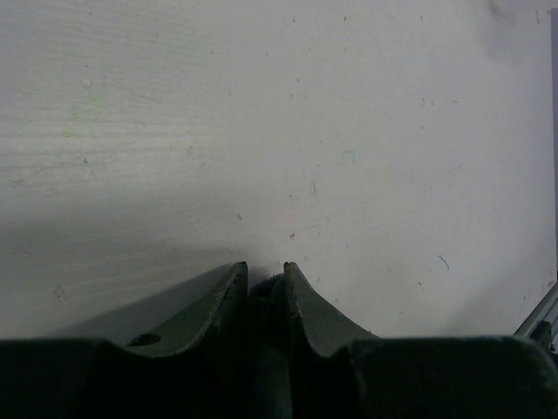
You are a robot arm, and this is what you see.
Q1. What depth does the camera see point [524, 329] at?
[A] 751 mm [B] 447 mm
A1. B

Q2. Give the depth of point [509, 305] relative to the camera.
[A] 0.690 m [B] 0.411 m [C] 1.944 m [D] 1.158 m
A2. B

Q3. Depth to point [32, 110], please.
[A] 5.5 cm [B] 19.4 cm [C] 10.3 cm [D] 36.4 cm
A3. C

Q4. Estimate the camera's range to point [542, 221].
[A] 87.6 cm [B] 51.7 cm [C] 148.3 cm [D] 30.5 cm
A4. B

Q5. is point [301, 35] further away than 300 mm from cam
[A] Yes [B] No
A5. B

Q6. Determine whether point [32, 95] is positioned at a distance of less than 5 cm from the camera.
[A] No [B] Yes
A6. A

